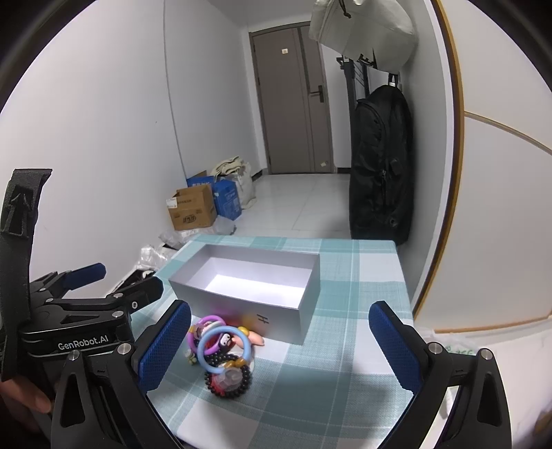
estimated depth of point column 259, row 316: 21.4 cm
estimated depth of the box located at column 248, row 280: 32.9 cm
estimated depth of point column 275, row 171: 265.4 cm
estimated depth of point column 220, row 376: 17.1 cm
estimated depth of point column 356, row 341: 20.9 cm
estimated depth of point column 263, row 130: 236.7 cm
